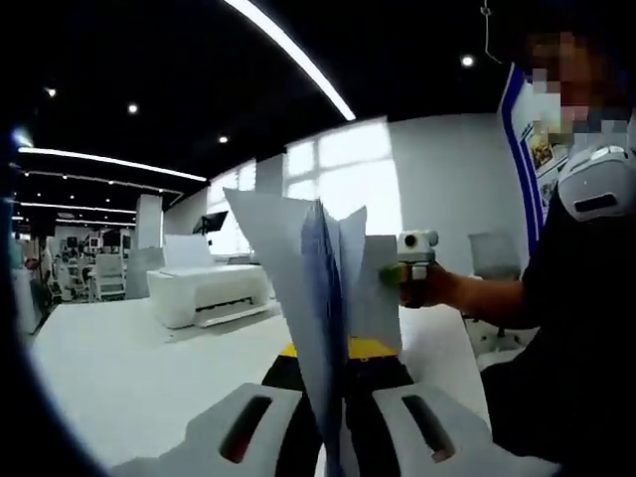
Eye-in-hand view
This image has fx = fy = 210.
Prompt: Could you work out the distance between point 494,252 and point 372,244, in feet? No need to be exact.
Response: Just about 5 ft.

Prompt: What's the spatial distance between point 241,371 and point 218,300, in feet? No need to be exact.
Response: It comes to 1 ft.

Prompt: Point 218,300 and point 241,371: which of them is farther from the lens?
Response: Point 218,300 is further away.

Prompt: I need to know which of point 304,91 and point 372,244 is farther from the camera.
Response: That would be point 304,91.

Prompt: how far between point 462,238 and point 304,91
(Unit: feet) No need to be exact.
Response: About 9 ft.

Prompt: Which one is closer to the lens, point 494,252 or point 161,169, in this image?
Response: The closer one is point 494,252.

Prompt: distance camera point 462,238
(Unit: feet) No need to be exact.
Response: Approximately 7 ft.

